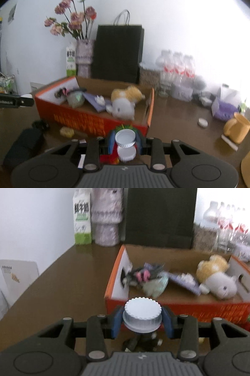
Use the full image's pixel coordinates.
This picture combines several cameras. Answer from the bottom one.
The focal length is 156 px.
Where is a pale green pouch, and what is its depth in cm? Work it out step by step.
Location: (157, 284)
Opposite edges: (144, 293), (167, 283)
Span in the image = sqrt((167 - 144)^2 + (293 - 283)^2) = 25 px
True span ≈ 5.4 cm
Depth = focal length * true span / span in the image = 156 * 5.4 / 25 = 33.7 cm
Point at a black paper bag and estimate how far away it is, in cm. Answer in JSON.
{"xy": [161, 205], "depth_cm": 53.5}
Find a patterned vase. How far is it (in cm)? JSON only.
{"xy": [107, 215], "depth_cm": 54.7}
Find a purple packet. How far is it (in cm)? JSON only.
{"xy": [184, 282], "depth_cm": 34.1}
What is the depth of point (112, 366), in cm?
5.1
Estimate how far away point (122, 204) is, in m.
0.570
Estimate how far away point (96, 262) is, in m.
0.485
